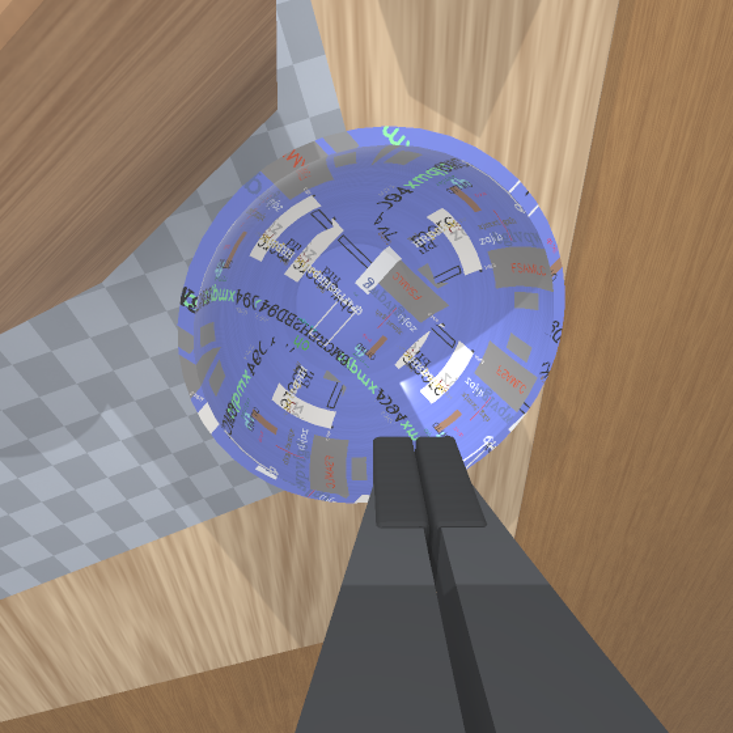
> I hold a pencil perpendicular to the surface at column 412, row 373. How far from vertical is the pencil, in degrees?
49
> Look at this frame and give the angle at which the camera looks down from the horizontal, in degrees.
62
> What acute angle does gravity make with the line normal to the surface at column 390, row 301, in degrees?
0
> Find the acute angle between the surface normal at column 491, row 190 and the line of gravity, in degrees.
85
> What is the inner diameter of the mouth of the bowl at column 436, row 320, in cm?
11.6
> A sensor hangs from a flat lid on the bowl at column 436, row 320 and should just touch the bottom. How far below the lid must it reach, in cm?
5.9
